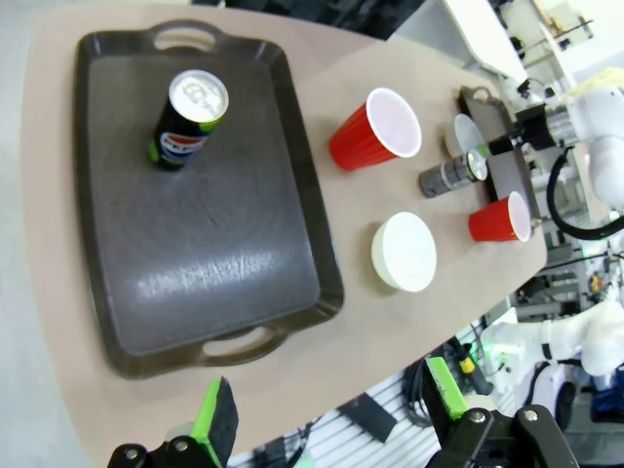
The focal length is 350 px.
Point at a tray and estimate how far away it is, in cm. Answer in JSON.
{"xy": [211, 251], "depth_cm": 38.4}
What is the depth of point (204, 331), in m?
0.364
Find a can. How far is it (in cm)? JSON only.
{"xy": [198, 99], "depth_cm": 27.5}
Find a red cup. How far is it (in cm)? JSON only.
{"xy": [382, 132], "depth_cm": 45.2}
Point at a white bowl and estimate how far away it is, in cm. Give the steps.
Location: (404, 253)
Edge pixels: (404, 212), (404, 290)
Size in the image = 290 − 212 = 78 px
Real size ≈ 11.8 cm
Depth = focal length × real size / size in the image = 350 × 11.8 / 78 = 52.9 cm
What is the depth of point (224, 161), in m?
0.411
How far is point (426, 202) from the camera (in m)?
0.622
